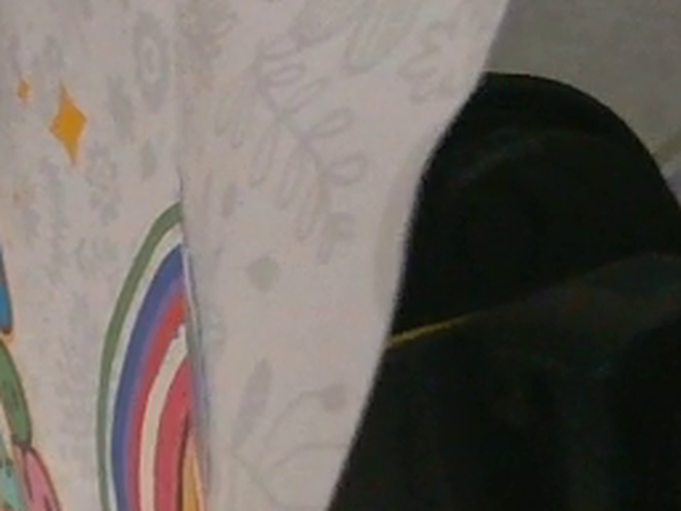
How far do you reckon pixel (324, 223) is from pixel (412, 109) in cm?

Best guess: 1 cm.

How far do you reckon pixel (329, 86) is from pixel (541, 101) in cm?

Best guess: 11 cm.

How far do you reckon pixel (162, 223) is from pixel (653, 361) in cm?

Best guess: 6 cm.

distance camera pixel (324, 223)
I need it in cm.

I'd estimate 8 cm.

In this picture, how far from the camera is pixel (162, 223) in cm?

It's 12 cm away.

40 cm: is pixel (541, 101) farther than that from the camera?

No.

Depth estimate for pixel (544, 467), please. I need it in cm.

It's about 9 cm away.

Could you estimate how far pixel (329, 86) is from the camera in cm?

Its depth is about 8 cm.

